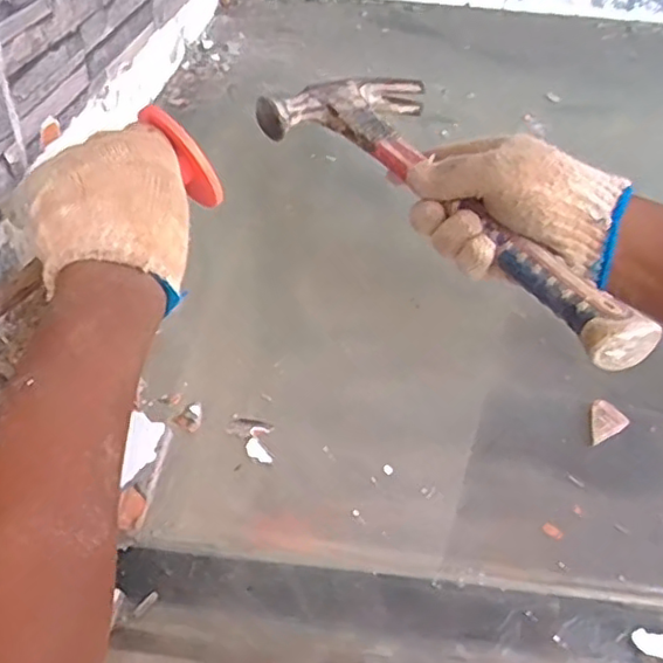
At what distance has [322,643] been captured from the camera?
1.072ft

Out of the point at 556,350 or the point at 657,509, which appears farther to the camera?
the point at 556,350

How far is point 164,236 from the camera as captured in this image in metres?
0.401

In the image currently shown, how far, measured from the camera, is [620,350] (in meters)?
0.366

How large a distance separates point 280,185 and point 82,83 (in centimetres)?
17.9

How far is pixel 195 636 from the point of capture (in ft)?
1.075

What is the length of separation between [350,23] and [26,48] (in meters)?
0.545

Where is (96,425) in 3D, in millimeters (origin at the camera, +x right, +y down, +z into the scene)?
(-107, 43, 318)

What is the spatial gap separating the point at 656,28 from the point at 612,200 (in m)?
0.661

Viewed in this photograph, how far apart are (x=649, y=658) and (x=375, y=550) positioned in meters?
0.137

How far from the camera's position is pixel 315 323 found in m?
0.496

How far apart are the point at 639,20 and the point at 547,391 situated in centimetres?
71.4

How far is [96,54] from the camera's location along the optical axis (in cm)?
53.1

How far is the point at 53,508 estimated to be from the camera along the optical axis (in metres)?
0.282

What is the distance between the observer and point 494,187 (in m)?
0.409

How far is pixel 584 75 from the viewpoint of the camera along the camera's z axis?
2.722ft

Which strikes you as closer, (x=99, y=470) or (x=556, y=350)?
(x=99, y=470)

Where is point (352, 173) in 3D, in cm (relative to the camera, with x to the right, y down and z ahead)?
(1.9, -14.1, 62.5)

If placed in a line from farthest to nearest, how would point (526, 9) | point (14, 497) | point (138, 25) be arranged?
point (526, 9) > point (138, 25) > point (14, 497)

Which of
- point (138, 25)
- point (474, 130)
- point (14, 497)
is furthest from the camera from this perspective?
point (474, 130)

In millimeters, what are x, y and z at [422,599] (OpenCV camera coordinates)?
(45, 133, 346)

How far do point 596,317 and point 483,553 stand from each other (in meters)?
0.139

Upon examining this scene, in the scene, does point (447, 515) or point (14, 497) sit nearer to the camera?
point (14, 497)
